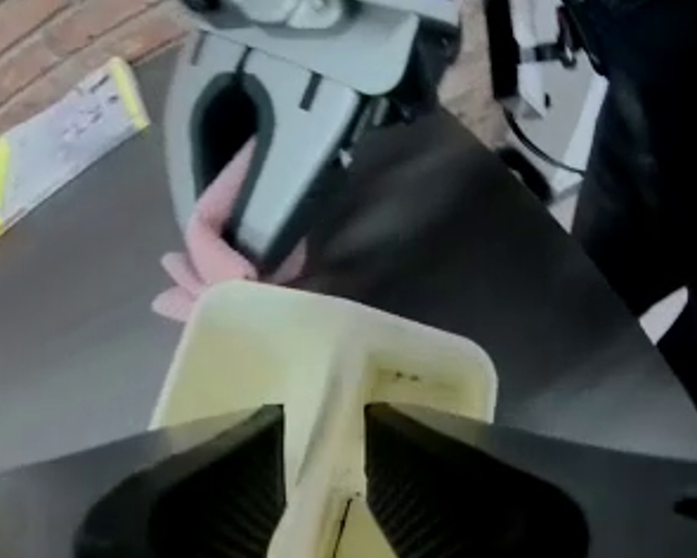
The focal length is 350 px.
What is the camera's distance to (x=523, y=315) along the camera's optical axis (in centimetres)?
20.7

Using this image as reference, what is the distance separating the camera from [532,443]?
0.068 m

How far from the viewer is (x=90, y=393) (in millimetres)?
235

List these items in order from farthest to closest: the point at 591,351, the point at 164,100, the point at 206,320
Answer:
the point at 164,100
the point at 591,351
the point at 206,320

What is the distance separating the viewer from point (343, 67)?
10.0 cm

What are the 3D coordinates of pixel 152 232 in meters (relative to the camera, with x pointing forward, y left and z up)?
(0.284, 0.171, 0.038)

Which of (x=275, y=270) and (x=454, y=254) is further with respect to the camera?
(x=454, y=254)

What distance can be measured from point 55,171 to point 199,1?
1.265 feet

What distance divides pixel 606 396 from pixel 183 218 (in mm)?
248

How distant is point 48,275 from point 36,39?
1.168 feet

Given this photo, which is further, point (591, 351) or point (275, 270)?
point (591, 351)

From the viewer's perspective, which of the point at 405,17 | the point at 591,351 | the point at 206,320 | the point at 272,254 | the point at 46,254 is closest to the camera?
the point at 405,17

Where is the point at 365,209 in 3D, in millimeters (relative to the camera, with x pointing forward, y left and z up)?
(253, -12, 50)

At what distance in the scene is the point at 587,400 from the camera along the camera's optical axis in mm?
183

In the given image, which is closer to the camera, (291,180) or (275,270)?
(291,180)

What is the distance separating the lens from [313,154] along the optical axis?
0.118 meters

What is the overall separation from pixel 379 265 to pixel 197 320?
139mm

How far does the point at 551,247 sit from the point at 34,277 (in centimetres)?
45.9

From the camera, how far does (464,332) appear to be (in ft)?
0.692

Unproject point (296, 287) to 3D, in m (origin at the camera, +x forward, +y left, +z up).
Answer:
(0.241, 0.035, -0.006)

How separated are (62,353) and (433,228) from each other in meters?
0.316

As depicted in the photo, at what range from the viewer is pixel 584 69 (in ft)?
2.337

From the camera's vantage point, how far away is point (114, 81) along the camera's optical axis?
0.379 m
